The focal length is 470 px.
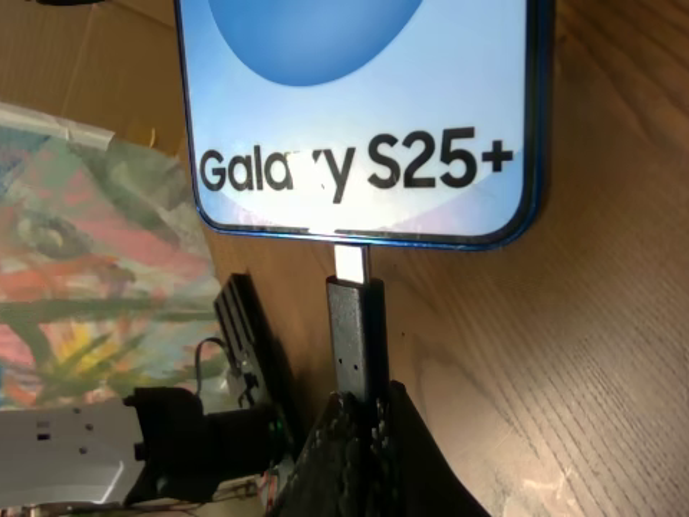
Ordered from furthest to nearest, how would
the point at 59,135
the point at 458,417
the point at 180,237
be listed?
1. the point at 180,237
2. the point at 59,135
3. the point at 458,417

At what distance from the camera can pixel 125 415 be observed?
14.09 inches

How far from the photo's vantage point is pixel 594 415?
0.895 ft

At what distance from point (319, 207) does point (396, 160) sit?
0.059 ft

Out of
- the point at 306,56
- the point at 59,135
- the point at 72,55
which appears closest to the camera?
the point at 306,56

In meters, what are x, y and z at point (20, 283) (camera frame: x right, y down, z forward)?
(-0.650, 0.050, 0.941)

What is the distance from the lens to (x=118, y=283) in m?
1.04

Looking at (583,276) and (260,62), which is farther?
(583,276)

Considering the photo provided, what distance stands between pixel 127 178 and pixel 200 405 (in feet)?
1.97

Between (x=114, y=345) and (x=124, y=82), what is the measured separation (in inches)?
28.00

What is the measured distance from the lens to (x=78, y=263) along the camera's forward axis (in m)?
0.96

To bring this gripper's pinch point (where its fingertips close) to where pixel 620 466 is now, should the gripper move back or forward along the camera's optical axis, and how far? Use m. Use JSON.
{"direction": "forward", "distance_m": 0.165}

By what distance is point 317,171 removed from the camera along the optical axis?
0.09 m

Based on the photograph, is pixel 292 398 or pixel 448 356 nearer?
pixel 448 356

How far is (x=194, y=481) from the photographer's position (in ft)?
1.26

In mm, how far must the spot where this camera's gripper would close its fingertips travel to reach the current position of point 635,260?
242

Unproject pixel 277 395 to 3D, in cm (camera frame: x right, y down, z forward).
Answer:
(-6.9, 14.1, 48.2)

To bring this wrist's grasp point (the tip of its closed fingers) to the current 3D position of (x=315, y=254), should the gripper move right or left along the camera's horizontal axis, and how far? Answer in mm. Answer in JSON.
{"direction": "left", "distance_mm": 32}

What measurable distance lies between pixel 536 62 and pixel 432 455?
0.06m

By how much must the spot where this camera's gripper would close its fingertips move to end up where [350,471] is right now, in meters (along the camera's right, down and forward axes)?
(-0.001, -0.003, -0.027)

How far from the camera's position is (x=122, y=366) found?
125.7 centimetres

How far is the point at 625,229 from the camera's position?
272mm

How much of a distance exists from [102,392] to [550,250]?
133.1cm

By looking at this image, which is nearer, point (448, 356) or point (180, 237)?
point (448, 356)

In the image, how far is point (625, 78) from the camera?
0.28 meters

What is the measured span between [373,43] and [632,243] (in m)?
0.26

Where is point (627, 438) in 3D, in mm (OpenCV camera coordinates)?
(161, 102, 259)
